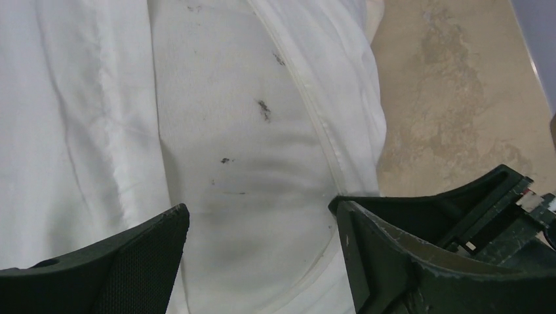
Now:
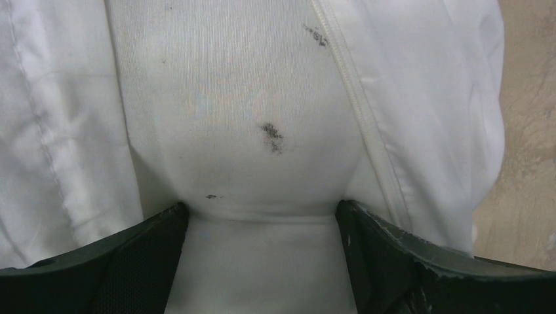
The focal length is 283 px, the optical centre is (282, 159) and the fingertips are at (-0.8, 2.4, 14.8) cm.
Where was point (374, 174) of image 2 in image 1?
[320, 144]
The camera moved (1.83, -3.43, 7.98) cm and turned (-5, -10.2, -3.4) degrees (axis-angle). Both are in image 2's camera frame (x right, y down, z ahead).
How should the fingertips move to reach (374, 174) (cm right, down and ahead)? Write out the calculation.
Match in image 1: (320, 144)
Lens distortion: small
With the camera's turn undone = (320, 144) rotated by (5, 10.2, 3.4) degrees = (375, 122)
Shift in y = 122 − 174 = -52 px
Pixels from centre = 122 − 159 = -37 px
Depth = (focal length × move down − pixels from centre × move ahead) / shift = (283 × (-3.43) − (-37) × 7.98) / (-52) = (-970.69 − (-295.26)) / (-52) = -675.43 / (-52) = 13.0 cm
Right of the camera = (x − centre x) × depth / focal length = (374 − 282) × 13.0 / 283 = 4.2 cm
Down from the camera = (y − centre y) × depth / focal length = (174 − 159) × 13.0 / 283 = 0.7 cm
Offset = (right, down, depth) − fingertips = (4.2, 0.7, 13.0) − (-0.8, 2.4, 14.8) = (5.0, -1.7, -1.8) cm
If I closed now, would that point be between the fingertips? no
